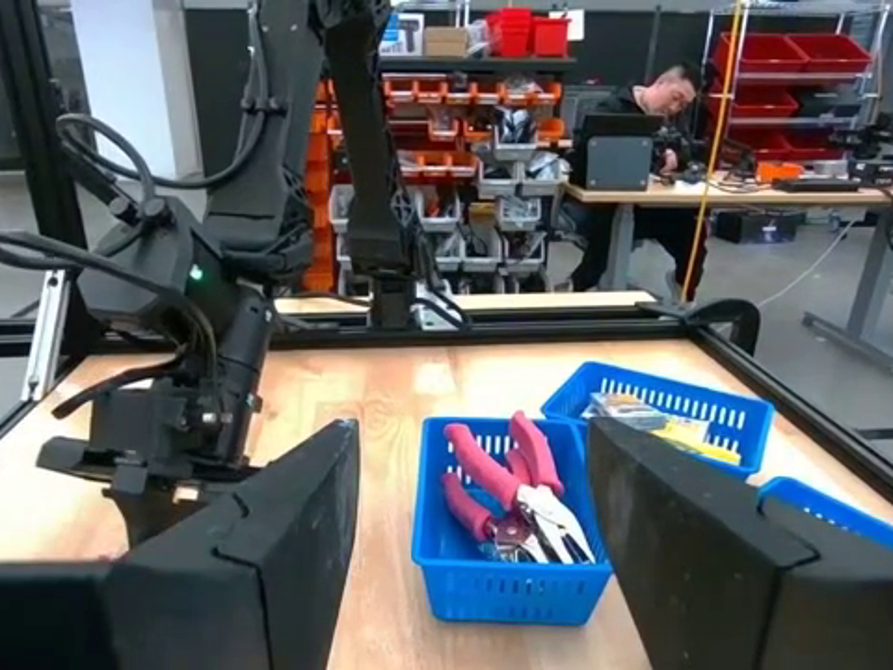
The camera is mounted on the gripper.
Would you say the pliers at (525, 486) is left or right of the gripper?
Right
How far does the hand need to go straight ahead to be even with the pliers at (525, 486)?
Around 22.0 centimetres
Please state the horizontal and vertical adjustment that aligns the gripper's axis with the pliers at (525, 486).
Right: 5.4 centimetres, down: 16.1 centimetres
